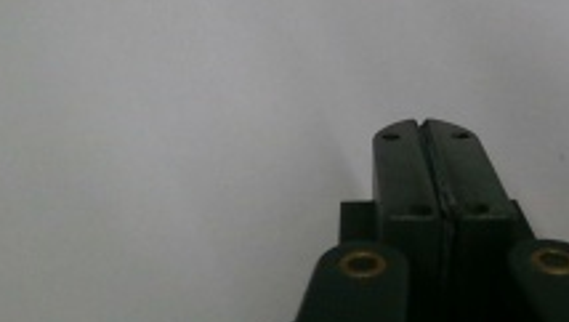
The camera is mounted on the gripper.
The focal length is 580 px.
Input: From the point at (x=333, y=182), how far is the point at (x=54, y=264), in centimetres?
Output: They're about 6.7cm apart.
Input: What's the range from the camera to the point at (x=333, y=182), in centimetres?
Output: Around 13.8cm.
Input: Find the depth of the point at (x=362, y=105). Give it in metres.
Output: It's roughly 0.139m from the lens.
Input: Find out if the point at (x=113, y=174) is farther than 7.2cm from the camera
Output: Yep
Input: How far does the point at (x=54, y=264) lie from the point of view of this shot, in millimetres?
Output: It's about 144mm away.
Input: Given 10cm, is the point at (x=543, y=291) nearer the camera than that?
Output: Yep
